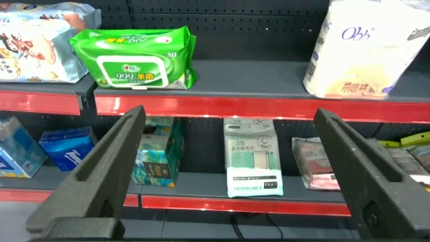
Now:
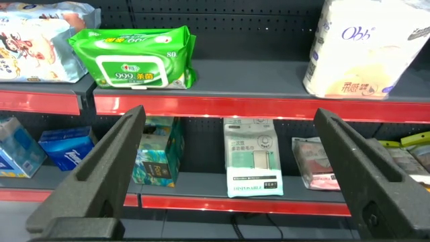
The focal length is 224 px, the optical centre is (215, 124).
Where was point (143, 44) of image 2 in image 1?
[144, 44]
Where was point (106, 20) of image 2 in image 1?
[106, 20]
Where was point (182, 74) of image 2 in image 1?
[182, 75]
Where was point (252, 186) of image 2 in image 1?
[252, 186]
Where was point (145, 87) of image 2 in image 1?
[145, 87]
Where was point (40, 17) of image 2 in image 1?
[41, 17]
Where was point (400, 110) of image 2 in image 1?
[400, 110]
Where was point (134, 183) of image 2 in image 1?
[134, 183]
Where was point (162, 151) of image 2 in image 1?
[162, 151]
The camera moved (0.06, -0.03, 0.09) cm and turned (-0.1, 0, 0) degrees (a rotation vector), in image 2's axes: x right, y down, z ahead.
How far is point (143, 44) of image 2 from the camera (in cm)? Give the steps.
Same point in image 1: (144, 44)
Lens distortion: small
Corrected for the turn = (144, 44) rotated by (0.1, 0, 0) degrees = (144, 44)
Parallax in x = 144 − 143 = 1 px, too small to triangulate
Depth by eye ≈ 35.9 cm
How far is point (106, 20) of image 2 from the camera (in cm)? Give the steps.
Same point in image 1: (106, 20)
Lens distortion: small
Corrected for the turn = (106, 20) rotated by (0.1, 0, 0) degrees = (106, 20)
Parallax in x = 106 − 106 = 0 px, too small to triangulate
Depth by eye ≈ 61.0 cm
